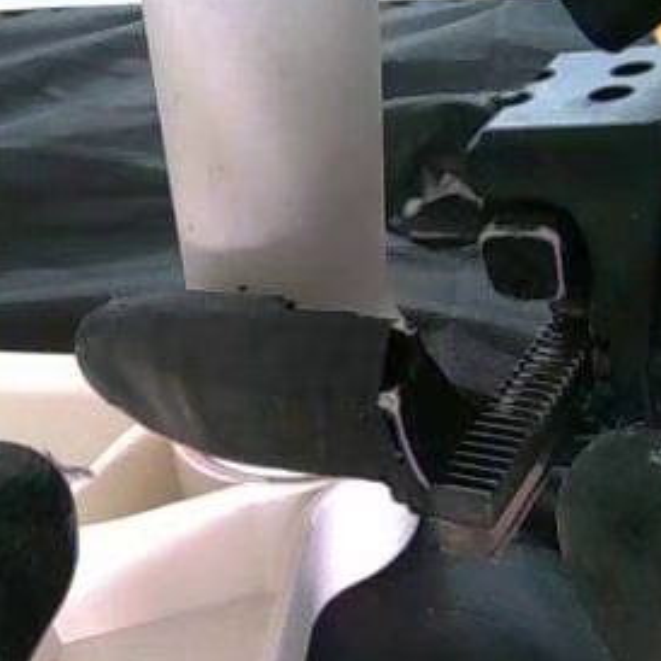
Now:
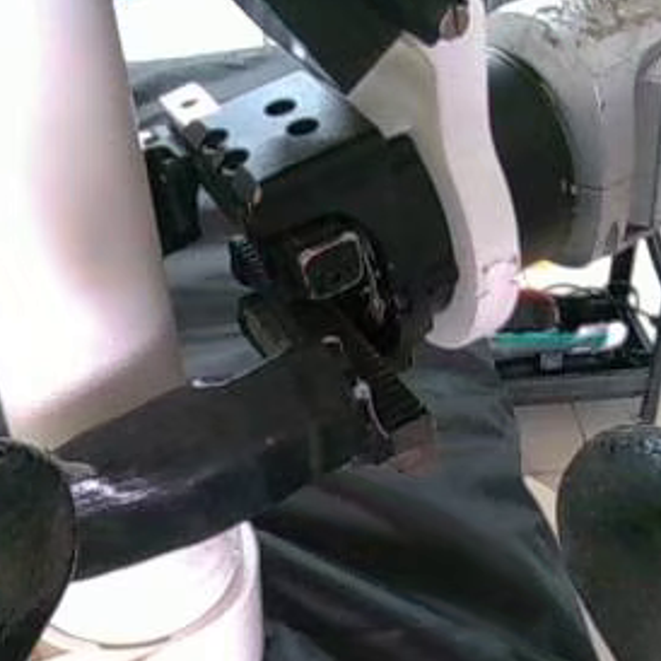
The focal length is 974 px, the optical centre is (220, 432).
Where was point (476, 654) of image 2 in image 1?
out of view
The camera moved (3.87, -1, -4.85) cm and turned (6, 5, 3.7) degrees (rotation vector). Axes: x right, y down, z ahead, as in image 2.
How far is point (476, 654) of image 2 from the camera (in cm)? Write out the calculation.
In image 1: out of view, so can't triangulate
Estimated depth ≈ 27.6 cm
